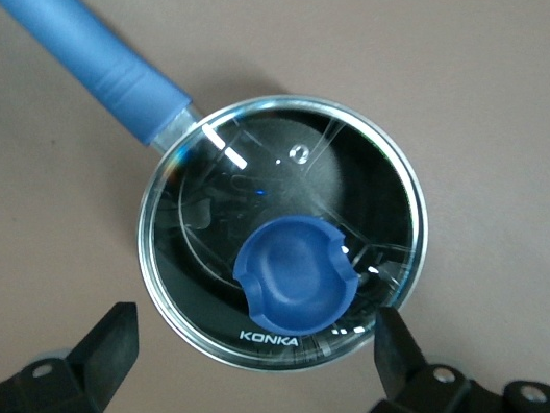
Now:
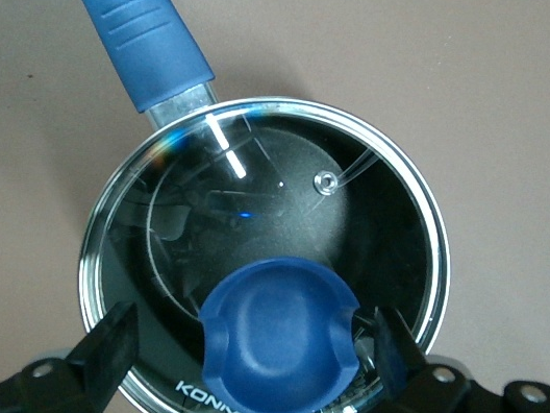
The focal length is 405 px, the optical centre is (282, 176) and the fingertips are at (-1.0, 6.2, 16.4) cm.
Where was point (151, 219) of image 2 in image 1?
[183, 219]
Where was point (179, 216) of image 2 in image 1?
[204, 208]
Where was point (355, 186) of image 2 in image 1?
[338, 143]
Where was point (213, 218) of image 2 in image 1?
[231, 201]
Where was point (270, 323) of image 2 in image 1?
[287, 267]
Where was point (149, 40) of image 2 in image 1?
[135, 91]
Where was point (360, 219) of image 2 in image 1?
[352, 168]
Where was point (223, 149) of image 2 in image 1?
[221, 149]
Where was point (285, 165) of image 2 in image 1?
[275, 145]
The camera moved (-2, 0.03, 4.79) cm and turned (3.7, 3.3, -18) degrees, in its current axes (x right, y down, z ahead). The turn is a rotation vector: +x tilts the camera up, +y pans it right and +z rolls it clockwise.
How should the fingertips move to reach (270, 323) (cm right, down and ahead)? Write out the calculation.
Match in image 1: (287, 267)
Lens distortion: small
Corrected for the turn = (287, 267) rotated by (-3.7, -3.3, 18) degrees = (231, 288)
Parallax in x = 231 - 270 = -39 px
Pixels from centre = 231 - 282 = -51 px
Depth = (focal length * move right - pixels from centre * move ahead) / parallax = (405 * (-2) - (-51) * 4.79) / (-39) = (-810 - (-244.29)) / (-39) = -565.71 / (-39) = 14.5 cm
Right of the camera = (x - centre x) * depth / focal length = (270 - 282) * 14.5 / 405 = -0.4 cm
Down from the camera = (y - centre y) * depth / focal length = (323 - 176) * 14.5 / 405 = 5.3 cm
Offset = (right, down, depth) - fingertips = (-0.4, 5.3, 14.5) - (-1.0, 6.2, 16.4) = (0.6, -0.9, -1.9) cm
Would closing now pinch that exact spot? maybe
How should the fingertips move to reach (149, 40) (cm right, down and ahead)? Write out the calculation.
Match in image 1: (135, 91)
Lens distortion: small
Corrected for the turn = (135, 91) rotated by (-3.7, -3.3, 18) degrees = (141, 71)
Parallax in y = 71 - 40 = 31 px
Pixels from centre = 71 - 176 = -105 px
Depth = (focal length * move down - pixels from centre * move ahead) / parallax = (405 * 0.03 - (-105) * 4.79) / 31 = (12.15 - (-502.95)) / 31 = 515.1 / 31 = 16.6 cm
Right of the camera = (x - centre x) * depth / focal length = (149 - 282) * 16.6 / 405 = -5.5 cm
Down from the camera = (y - centre y) * depth / focal length = (40 - 176) * 16.6 / 405 = -5.6 cm
Offset = (right, down, depth) - fingertips = (-5.5, -5.6, 16.6) - (-1.0, 6.2, 16.4) = (-4.5, -11.8, 0.2) cm
Would closing now pinch that exact spot? no
